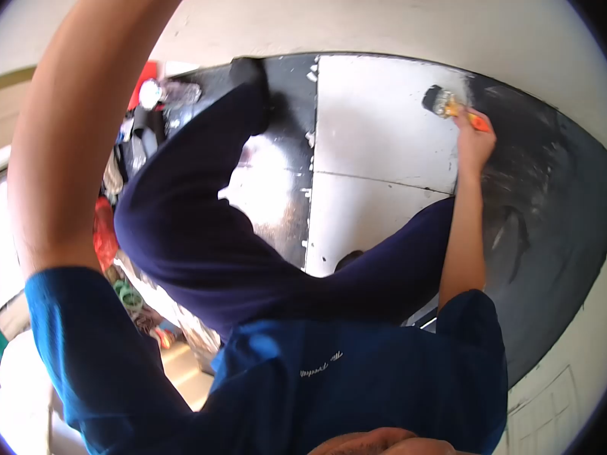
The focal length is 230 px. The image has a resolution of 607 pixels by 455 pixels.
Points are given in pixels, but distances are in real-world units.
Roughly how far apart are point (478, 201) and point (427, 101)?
0.258 metres

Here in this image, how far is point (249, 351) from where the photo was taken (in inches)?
11.54

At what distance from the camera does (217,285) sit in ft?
0.987

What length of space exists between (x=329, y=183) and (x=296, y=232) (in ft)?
0.619

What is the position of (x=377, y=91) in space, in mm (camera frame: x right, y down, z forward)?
(188, -336, 486)

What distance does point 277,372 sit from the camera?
0.206m

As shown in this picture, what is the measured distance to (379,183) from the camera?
23.27 inches

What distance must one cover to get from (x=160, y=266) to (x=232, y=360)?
0.167 meters

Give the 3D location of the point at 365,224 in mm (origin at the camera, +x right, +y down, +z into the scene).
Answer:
(179, -8, 658)

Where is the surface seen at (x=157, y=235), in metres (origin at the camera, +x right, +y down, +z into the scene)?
(-0.163, 0.010, 0.223)

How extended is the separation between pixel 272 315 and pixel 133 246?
22.1cm

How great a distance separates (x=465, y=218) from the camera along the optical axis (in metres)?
0.309

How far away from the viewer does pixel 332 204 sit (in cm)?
64.9

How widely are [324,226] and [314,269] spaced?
0.509 ft

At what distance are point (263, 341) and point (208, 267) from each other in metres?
0.126

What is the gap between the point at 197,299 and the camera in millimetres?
304

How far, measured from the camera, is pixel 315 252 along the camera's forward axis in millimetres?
728

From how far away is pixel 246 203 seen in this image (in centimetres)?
72.3
